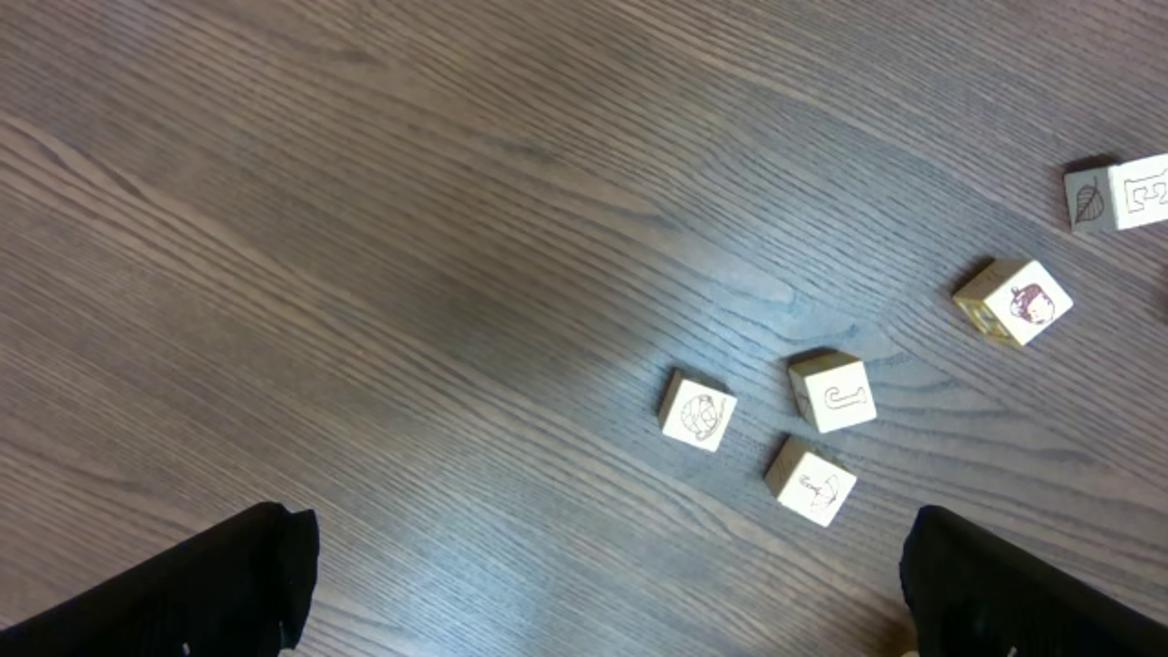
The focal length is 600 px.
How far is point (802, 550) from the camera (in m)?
0.33
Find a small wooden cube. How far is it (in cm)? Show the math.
Pixel: (809, 480)
Endpoints: (791, 508), (825, 456)
Size in pixels = √((825 − 791)² + (508 − 456)²) = 62 px
True size ≈ 3.1 cm
Depth = focal length × true size ÷ size in pixels = 600 × 3.1 ÷ 62 = 30.0 cm
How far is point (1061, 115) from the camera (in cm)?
29.8
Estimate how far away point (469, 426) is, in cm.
33.2
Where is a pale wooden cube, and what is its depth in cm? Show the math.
Pixel: (1117, 194)
Endpoints: (1114, 166), (1127, 229)
Size in pixels = √((1127 − 1114)² + (229 − 166)²) = 64 px
True size ≈ 3.0 cm
Depth = focal length × true size ÷ size in pixels = 600 × 3.0 ÷ 64 = 28.1 cm
